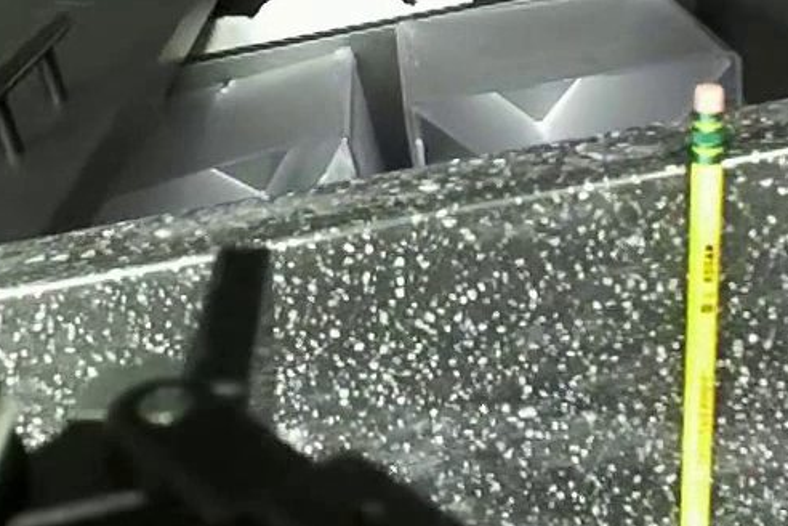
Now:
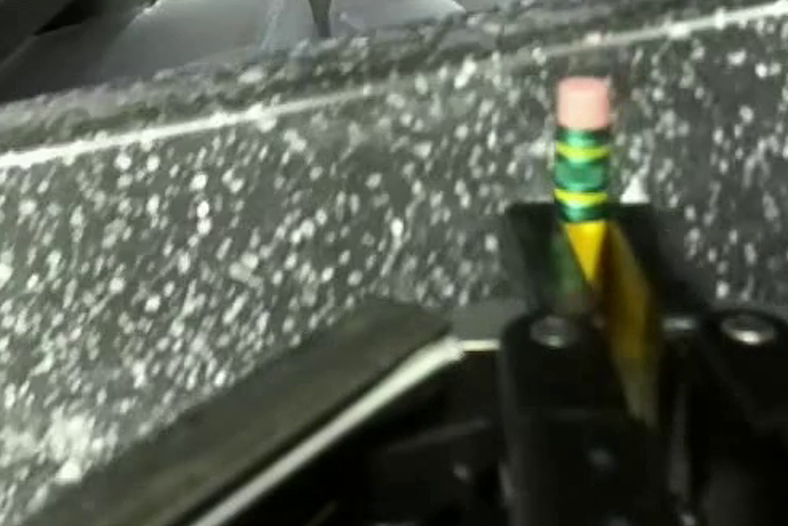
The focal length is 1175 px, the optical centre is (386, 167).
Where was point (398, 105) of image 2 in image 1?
[539, 210]
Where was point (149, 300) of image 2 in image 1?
[356, 344]
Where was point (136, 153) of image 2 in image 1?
[358, 241]
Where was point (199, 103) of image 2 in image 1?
[398, 206]
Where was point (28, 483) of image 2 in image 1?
hidden
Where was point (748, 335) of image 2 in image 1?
on the gripper
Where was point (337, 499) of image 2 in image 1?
on the gripper
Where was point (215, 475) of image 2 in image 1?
on the gripper
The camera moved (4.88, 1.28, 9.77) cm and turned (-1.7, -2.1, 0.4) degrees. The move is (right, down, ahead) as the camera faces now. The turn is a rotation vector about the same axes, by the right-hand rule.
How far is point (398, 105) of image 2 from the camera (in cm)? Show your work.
In image 1: (539, 210)
Lens distortion: small
Corrected for the turn = (539, 210) rotated by (1.7, 2.1, -0.4) degrees = (583, 174)
Disparity in x = 583 - 398 = 185 px
Pixels from centre = 583 - 386 = 197 px
Depth = (focal length × move right - pixels from centre × move ahead) / disparity = (1175 × 4.88 - 197 × 9.77) / 185 = (5734 - 1924.69) / 185 = 3809.31 / 185 = 20.6 cm
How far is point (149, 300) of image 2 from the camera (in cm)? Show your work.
In image 1: (356, 344)
Lens distortion: small
Corrected for the turn = (356, 344) rotated by (1.7, 2.1, -0.4) degrees = (400, 309)
Disparity in x = 400 - 149 = 251 px
Pixels from centre = 400 - 386 = 14 px
Depth = (focal length × move right - pixels from centre × move ahead) / disparity = (1175 × 4.88 - 14 × 9.77) / 251 = (5734 - 136.78) / 251 = 5597.22 / 251 = 22.3 cm
